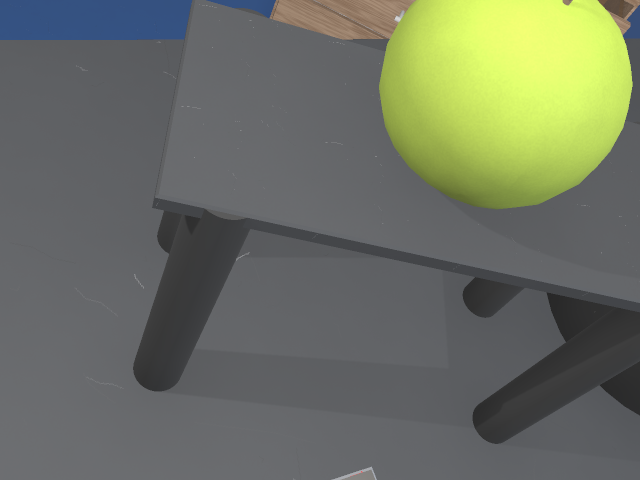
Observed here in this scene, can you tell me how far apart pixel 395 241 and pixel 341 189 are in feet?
0.09

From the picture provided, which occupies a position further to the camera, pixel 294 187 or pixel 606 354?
pixel 606 354

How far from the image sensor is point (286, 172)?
26.3 cm

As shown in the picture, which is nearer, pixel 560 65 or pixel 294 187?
pixel 560 65

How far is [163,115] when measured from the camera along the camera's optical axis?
1.511 feet

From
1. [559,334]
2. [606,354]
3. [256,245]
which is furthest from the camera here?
[559,334]

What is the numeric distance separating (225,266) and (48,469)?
0.456 feet

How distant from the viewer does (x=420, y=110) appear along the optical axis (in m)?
0.24

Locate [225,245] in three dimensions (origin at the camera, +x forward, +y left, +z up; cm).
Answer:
(26.1, 3.2, -0.2)

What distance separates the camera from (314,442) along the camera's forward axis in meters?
0.38

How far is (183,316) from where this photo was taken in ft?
1.00

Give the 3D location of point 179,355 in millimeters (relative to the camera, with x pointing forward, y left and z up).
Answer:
(337, 62, -51)

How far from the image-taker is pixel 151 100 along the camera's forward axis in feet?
1.52

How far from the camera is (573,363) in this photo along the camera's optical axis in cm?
34.4

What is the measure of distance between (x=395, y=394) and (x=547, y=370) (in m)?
0.09

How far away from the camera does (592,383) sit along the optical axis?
0.34 m

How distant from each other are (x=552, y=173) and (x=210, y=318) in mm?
217

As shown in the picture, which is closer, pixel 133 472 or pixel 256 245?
pixel 133 472

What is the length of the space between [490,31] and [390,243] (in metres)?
0.08

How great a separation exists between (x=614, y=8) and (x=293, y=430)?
140.2 cm

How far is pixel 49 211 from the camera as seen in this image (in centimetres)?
40.2

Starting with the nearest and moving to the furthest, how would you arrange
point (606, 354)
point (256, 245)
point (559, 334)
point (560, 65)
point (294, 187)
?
point (560, 65) → point (294, 187) → point (606, 354) → point (256, 245) → point (559, 334)

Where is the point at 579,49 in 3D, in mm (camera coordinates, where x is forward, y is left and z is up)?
(226, -77, 56)
